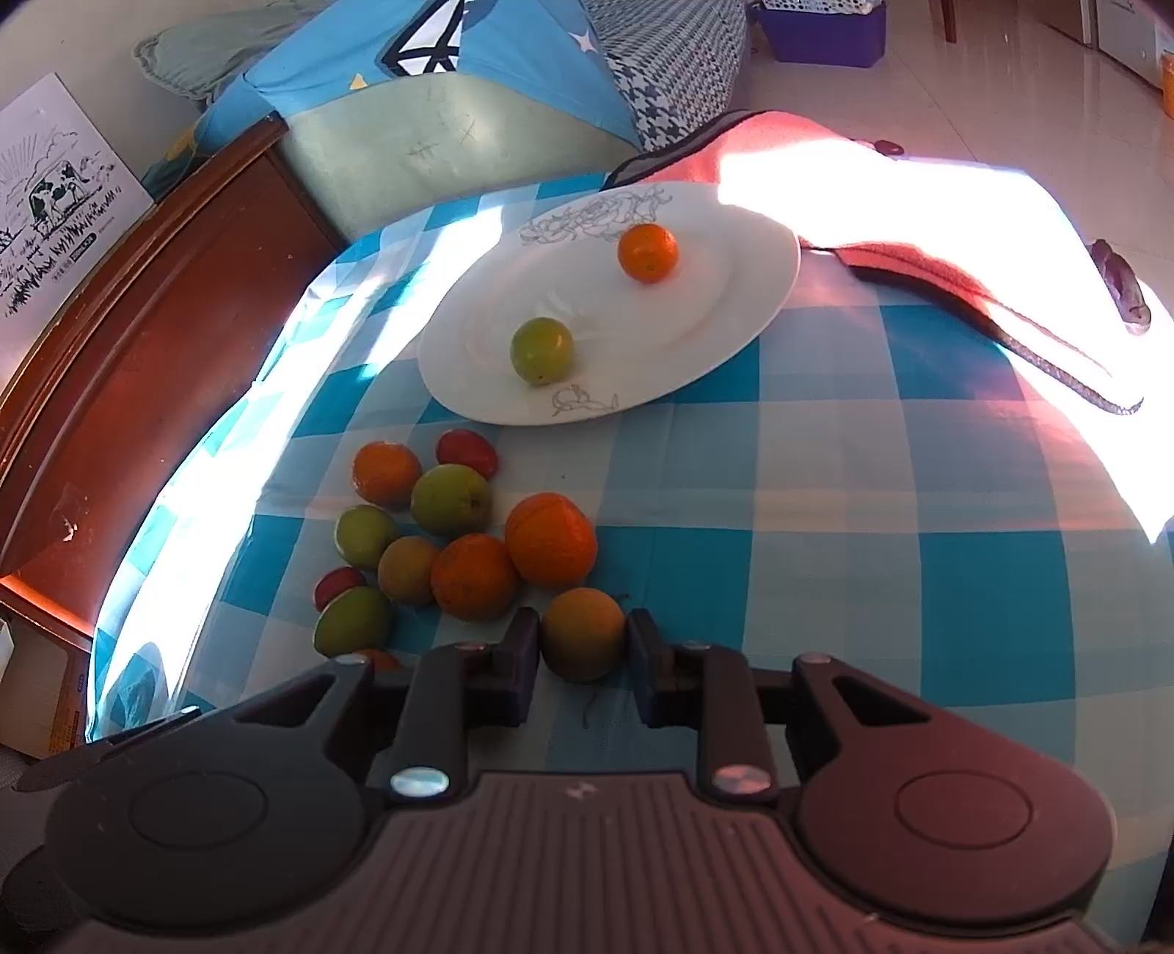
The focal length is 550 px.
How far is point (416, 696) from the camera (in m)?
0.08
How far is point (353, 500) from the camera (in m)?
0.26
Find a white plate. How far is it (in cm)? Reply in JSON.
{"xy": [749, 294], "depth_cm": 22.0}
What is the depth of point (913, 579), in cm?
14.7
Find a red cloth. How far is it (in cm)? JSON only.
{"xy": [918, 243], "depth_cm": 19.9}
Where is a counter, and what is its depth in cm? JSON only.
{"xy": [881, 514], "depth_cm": 16.2}
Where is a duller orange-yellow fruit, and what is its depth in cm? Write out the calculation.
Pixel: (584, 633)
Edge pixels: (583, 587), (583, 683)
Size in the image = 683 − 587 = 96 px
Actual size ≈ 2.5 cm
Depth = focal length × actual size / size in the image = 550 × 2.5 / 96 = 14.3 cm
